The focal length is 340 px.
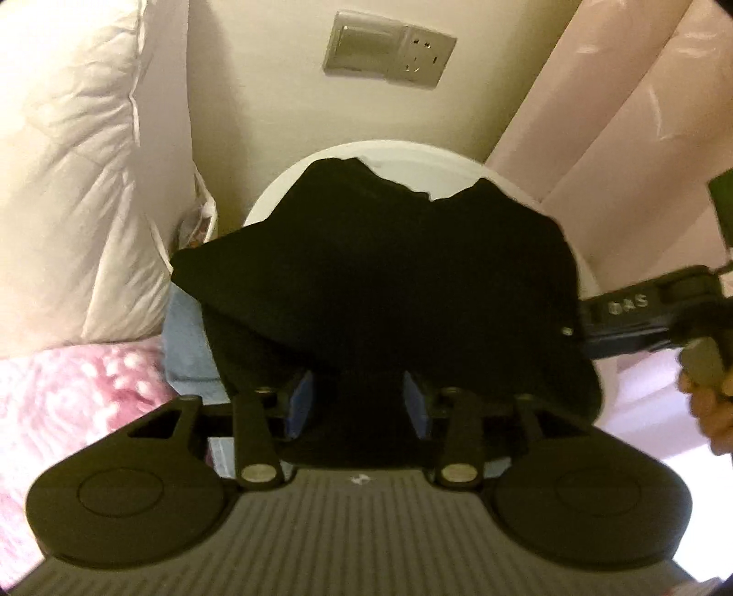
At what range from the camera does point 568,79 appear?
0.290 m

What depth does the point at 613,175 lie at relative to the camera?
301mm

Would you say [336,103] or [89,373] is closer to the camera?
[89,373]

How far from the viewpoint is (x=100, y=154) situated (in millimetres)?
178

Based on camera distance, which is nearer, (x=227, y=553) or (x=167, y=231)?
(x=227, y=553)

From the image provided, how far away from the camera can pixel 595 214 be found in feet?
1.134

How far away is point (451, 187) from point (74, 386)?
0.471 metres

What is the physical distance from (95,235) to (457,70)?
447mm

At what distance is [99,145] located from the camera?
0.172 m

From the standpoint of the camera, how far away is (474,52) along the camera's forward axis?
0.338m

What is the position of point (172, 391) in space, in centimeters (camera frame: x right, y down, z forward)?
(-16.2, 7.7, 26.9)

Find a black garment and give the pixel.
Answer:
(380,275)

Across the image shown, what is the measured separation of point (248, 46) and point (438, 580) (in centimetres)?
41.6

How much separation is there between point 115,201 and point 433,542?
29.0cm

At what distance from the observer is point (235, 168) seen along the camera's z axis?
0.436m

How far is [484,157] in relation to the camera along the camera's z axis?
52.3cm

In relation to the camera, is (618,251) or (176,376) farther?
(618,251)

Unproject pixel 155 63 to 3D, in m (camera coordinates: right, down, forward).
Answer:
(-0.157, -0.188, 0.188)
